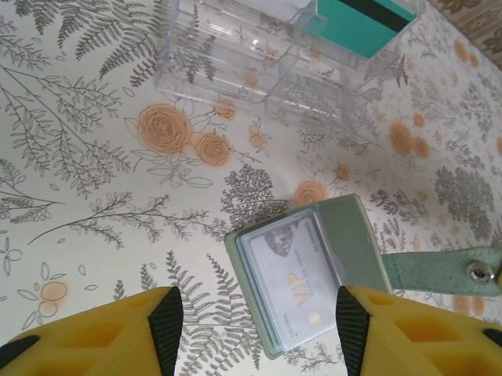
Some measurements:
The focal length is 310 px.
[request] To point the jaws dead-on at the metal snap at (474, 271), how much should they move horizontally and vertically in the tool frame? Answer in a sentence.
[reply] The gripper should go 101 mm to the right and 24 mm down.
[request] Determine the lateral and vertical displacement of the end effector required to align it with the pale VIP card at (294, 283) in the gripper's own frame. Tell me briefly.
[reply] Go 30 mm to the right and 100 mm down.
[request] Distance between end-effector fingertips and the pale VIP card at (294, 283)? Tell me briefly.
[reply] roughly 153 mm
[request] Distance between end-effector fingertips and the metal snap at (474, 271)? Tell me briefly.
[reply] roughly 111 mm
